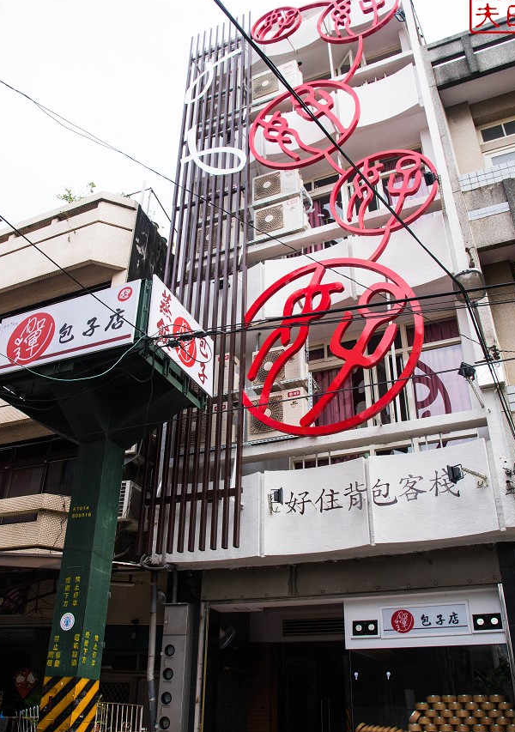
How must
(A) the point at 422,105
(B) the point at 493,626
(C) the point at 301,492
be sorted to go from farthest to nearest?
(A) the point at 422,105 > (C) the point at 301,492 > (B) the point at 493,626

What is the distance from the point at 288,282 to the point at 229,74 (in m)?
7.37

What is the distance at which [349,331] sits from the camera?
13.6 m

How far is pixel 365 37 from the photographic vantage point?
15227 mm

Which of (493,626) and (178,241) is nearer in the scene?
(493,626)

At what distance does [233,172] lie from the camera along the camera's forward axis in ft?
48.7

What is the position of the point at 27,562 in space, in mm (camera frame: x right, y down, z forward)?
(-3929, 3350, 10430)

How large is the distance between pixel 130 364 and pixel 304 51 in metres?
12.3

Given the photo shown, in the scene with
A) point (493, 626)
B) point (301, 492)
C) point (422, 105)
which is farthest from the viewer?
point (422, 105)

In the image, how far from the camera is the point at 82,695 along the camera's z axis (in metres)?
7.93

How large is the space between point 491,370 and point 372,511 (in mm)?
2966

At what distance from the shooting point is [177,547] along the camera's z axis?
1119 cm

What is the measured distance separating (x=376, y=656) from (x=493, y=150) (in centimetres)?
1064

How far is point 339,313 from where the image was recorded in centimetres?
1316

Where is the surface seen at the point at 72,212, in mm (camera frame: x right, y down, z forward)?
(-4709, -3901, 15972)

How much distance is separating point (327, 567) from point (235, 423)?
329 cm

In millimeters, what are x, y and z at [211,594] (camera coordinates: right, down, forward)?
(-868, 4312, 11597)

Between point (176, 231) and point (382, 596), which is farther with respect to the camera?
point (176, 231)

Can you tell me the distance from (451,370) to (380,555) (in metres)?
3.61

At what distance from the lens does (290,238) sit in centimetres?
1454

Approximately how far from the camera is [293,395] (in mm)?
12393

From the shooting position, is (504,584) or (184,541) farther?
(184,541)

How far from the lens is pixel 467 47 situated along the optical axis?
14073 millimetres
